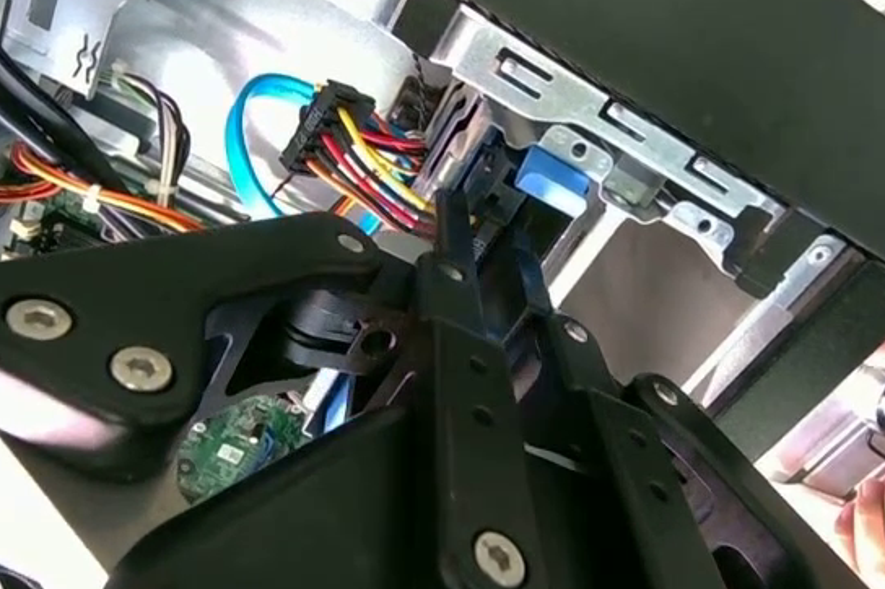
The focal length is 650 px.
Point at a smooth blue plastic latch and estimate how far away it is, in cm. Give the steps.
Location: (549, 178)
Opposite edges: (523, 165), (586, 199)
Size in pixels = sqrt((586 - 523)**2 + (199 - 165)**2) = 72 px
True size ~ 1.6 cm
Distance from the camera = focal length * true size / size in pixels = 650 * 1.6 / 72 = 14.4 cm
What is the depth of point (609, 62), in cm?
12.0
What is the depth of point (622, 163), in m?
0.149
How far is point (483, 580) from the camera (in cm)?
6.1
